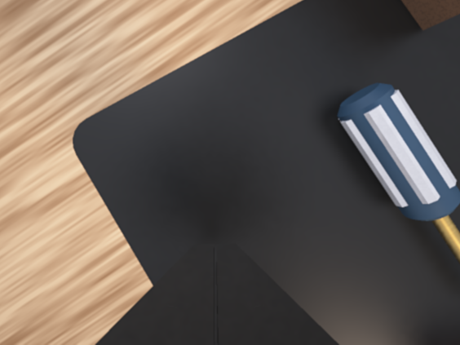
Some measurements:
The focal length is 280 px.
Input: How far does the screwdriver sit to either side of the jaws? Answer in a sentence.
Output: Taken left-right from the claw, the screwdriver is located 6.9 centimeters right.
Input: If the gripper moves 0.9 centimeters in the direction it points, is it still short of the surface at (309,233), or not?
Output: yep
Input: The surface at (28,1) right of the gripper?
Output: nope
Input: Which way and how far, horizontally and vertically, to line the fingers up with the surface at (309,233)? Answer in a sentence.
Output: The planar move that aligns the end effector with the surface at (309,233) is 4.2 centimeters right and 0.3 centimeters up.
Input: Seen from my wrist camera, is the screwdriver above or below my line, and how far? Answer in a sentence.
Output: Viewed through the wrist-mounted camera, the screwdriver is displaced vertically from the gripper's boresight by 3.8 centimeters up.
